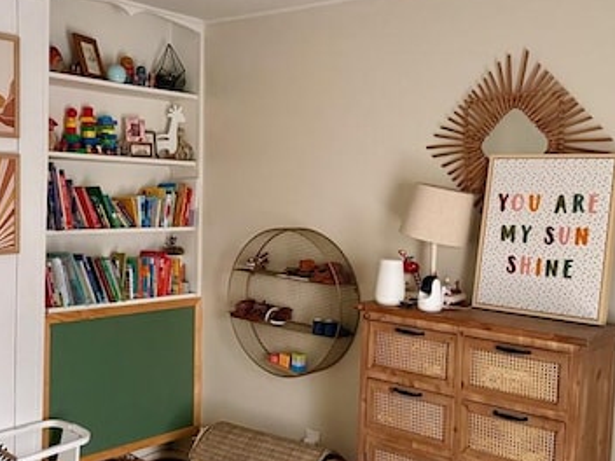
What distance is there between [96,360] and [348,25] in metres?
1.88

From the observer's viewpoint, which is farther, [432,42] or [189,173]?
[189,173]

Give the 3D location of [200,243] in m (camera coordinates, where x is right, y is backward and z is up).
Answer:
(-0.56, -4.14, -0.07)

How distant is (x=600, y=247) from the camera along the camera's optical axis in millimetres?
2791

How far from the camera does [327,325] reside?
3.49 metres

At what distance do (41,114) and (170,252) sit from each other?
109 cm

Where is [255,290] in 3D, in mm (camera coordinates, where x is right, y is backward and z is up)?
(-251, -3892, -292)

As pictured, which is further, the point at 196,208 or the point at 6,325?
the point at 196,208

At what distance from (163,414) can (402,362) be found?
1512 millimetres

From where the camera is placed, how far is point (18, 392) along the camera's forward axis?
10.7 ft

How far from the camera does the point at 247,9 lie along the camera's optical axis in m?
3.75

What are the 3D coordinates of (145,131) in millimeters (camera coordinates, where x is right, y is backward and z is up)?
(-797, -3920, 486)

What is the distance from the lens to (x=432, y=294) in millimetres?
2935

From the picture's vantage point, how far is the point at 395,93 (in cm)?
339

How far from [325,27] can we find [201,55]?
30.7 inches

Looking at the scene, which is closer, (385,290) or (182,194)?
(385,290)

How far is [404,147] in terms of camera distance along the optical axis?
11.0 feet

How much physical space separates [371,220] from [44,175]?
4.57 ft

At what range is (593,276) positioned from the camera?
2.79 meters

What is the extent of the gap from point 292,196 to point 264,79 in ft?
1.92

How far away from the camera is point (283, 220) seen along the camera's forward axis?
379 cm
